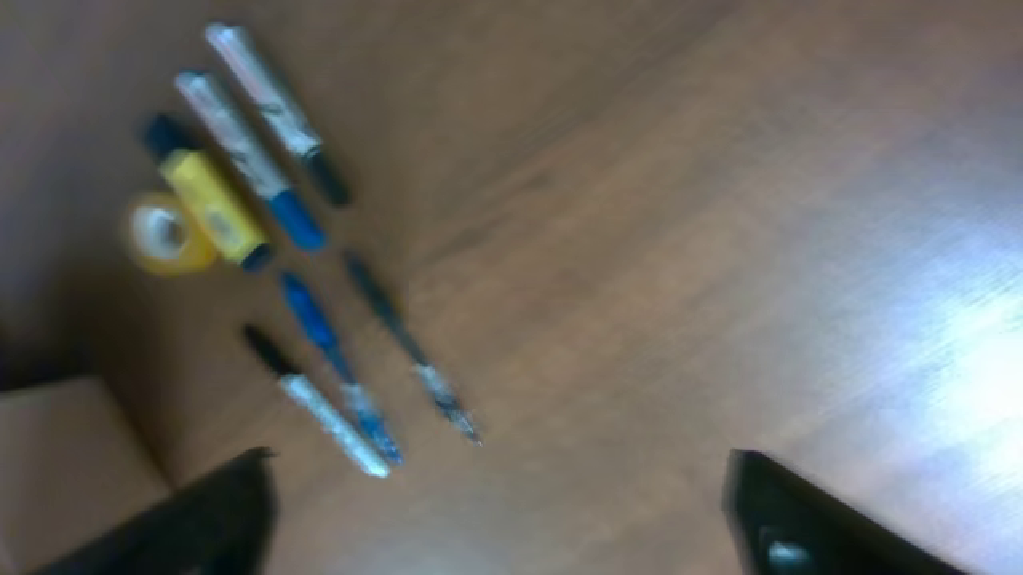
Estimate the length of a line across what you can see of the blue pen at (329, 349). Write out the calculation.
Real size ≈ 14.3 cm
Opposite edges: (286, 274), (394, 464)
Apparent size = √((394 - 286)² + (464 - 274)²) = 219 px
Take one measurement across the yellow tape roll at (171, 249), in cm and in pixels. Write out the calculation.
Real size ≈ 5.8 cm
Opposite edges: (136, 201), (188, 272)
Apparent size = √((188 - 136)² + (272 - 201)²) = 88 px
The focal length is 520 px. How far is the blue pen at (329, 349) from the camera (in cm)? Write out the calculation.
Depth = focal length × real size / apparent size = 520 × 14.3 / 219 = 34.0 cm
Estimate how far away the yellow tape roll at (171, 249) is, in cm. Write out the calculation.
Depth = focal length × real size / apparent size = 520 × 5.8 / 88 = 34.3 cm
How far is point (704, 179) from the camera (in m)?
0.270
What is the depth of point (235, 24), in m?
0.333
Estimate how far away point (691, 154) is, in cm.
27.0
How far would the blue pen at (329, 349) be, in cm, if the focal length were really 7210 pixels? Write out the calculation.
Depth = focal length × real size / apparent size = 7210 × 14.3 / 219 = 470.8 cm
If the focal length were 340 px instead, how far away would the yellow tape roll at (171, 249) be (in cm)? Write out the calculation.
Depth = focal length × real size / apparent size = 340 × 5.8 / 88 = 22.4 cm
